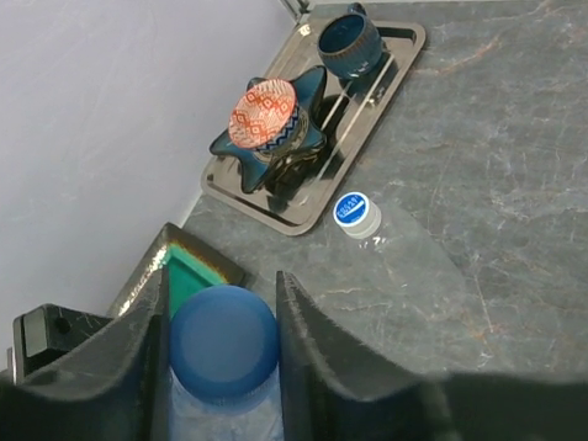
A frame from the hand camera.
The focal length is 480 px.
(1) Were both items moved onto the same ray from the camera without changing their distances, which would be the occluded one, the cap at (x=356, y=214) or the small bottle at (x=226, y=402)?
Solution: the cap
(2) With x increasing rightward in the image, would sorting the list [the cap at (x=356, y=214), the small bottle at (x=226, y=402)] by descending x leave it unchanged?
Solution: yes
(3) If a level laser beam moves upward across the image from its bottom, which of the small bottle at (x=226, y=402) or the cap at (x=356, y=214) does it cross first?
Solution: the small bottle
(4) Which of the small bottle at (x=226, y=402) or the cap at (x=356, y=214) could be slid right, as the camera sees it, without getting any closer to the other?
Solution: the cap
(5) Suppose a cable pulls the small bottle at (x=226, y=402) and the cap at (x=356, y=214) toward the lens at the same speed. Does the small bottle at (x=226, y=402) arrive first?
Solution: yes
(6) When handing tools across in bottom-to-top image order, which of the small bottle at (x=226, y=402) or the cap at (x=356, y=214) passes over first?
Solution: the small bottle
